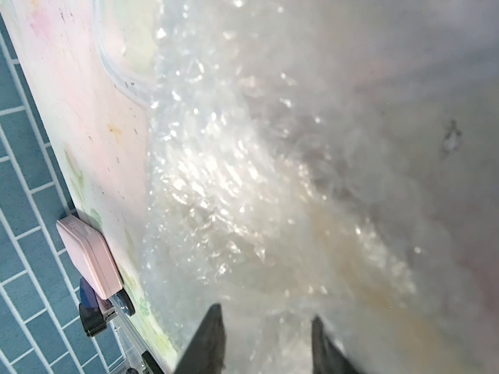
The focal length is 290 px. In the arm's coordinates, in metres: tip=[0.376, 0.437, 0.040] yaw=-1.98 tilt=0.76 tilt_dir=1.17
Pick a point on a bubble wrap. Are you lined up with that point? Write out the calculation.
Bubble wrap: at (324, 182)
Where the gripper would land if lowered vertically: (313, 266)
Error right in the image: about 0.003 m
Error up in the image: about 0.038 m
Image right, in the arm's axes = (cos(yaw), sin(yaw)) = (cos(-1.98), sin(-1.98)) = (-0.398, -0.917)
Image up, in the arm's axes = (-sin(yaw), cos(yaw)) = (0.917, -0.398)
Move = error right * image right + error up * image up = 0.003 * (-0.398, -0.917) + 0.038 * (0.917, -0.398) = (0.034, -0.018) m
New position = tip + move = (0.376, 0.437) + (0.034, -0.018) = (0.410, 0.419) m
Length of the move = sqrt(0.034^2 + (-0.018)^2) = 0.038 m
Lined up (within 0.02 m)? 0.038 >= 0.02, so no
